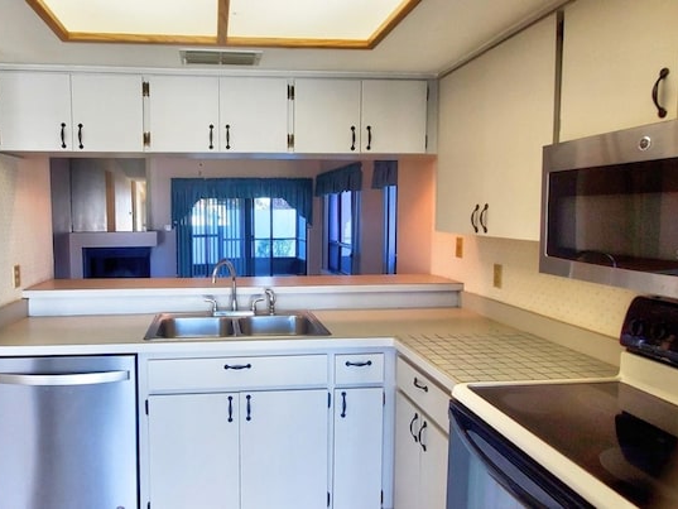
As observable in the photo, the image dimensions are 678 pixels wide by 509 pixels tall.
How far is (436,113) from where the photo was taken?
2588mm

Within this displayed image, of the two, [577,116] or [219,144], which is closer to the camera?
[577,116]

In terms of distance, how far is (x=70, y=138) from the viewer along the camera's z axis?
2.34 meters

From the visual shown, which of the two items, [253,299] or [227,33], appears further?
[253,299]

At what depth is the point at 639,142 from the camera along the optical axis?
122 cm

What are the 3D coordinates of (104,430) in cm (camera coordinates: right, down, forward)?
(-93, 70, 208)

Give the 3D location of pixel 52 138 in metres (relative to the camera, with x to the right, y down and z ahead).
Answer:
(-1.28, -0.52, 2.33)

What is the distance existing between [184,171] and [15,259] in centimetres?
558

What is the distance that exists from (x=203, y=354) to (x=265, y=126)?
42.7 inches

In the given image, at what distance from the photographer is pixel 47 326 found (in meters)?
2.36

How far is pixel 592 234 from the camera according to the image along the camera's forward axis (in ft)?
4.61

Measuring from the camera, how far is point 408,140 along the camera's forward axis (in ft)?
8.51

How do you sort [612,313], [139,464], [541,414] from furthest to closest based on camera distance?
[139,464] > [612,313] > [541,414]

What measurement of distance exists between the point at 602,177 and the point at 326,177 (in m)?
6.41

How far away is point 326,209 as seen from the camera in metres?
8.29

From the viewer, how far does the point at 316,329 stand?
242 cm

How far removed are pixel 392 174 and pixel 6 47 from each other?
3.44 m

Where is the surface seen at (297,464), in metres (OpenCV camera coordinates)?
(-0.18, 0.89, 2.24)

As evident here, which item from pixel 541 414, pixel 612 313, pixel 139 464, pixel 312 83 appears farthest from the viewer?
pixel 312 83

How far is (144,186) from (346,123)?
225 inches

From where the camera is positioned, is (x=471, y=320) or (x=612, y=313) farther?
(x=471, y=320)

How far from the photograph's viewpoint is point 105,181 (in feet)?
20.6

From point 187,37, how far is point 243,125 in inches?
21.3
